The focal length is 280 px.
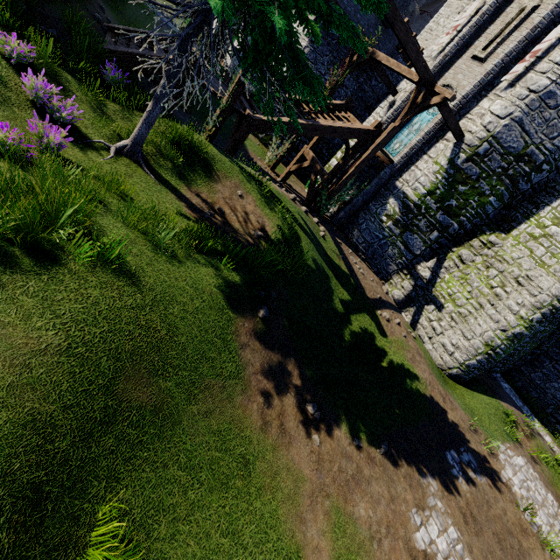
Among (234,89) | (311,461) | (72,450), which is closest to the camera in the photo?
(72,450)

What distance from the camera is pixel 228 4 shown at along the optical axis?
12.8ft

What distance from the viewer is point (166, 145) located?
8008 millimetres

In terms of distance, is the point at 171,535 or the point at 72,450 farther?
the point at 171,535

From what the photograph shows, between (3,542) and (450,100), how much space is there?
14457mm

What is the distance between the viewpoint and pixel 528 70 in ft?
38.4

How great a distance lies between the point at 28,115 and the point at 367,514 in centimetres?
1047

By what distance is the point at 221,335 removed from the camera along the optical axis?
5.35 meters

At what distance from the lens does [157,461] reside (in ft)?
12.2

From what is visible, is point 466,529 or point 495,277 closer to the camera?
point 466,529

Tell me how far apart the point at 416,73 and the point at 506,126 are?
15.1 feet

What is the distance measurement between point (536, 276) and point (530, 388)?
9082 millimetres

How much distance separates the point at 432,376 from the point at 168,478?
10480 millimetres

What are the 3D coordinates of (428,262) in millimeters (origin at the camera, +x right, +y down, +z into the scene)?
(8012, -969, 15125)

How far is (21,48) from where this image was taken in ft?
19.6

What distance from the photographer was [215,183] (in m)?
8.78

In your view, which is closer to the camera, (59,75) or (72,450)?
(72,450)

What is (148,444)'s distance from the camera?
12.1 ft

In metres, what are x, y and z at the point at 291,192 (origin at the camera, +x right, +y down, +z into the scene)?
(0.71, -5.25, 16.88)

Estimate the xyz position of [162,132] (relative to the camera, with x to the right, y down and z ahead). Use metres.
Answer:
(-3.41, -4.27, 8.11)

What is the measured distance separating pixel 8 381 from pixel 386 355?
1020cm

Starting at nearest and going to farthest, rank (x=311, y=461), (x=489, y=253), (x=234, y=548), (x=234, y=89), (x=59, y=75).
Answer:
(x=234, y=548) → (x=311, y=461) → (x=59, y=75) → (x=234, y=89) → (x=489, y=253)

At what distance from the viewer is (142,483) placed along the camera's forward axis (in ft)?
11.4
